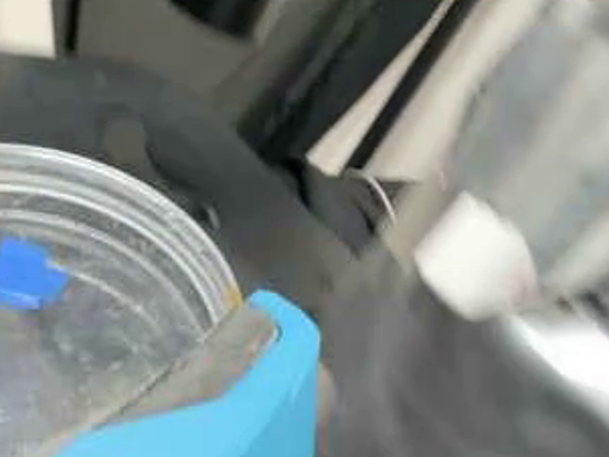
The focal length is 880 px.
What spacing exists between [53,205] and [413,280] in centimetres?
14.7

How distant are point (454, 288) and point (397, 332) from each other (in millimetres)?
44

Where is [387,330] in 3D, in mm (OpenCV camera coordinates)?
(26, 32, 279)

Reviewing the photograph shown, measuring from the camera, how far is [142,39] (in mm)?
1243

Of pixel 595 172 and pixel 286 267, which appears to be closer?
pixel 595 172

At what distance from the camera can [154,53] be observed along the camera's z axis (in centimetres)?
125.6

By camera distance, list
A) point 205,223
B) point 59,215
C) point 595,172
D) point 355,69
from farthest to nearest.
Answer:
1. point 355,69
2. point 205,223
3. point 595,172
4. point 59,215

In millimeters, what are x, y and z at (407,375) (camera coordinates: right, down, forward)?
(32, 45, 273)

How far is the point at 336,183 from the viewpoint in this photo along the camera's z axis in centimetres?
95.1

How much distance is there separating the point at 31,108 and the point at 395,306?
0.673 ft

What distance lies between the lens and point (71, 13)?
0.81m

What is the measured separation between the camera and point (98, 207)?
14.5 cm

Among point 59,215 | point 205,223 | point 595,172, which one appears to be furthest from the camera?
point 205,223

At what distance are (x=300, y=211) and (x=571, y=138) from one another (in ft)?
0.72

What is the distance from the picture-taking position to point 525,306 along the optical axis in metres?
0.25

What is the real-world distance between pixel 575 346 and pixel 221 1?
18.2 centimetres

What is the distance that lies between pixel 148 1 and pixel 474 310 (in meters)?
1.05

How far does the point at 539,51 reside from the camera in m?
0.24

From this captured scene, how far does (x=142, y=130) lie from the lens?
1.394 feet

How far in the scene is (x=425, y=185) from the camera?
276mm

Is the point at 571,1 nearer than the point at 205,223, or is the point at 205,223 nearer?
the point at 571,1

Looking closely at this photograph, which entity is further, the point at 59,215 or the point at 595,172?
the point at 595,172

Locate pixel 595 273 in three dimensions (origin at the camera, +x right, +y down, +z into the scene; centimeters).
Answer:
(9.3, 1.5, 28.5)
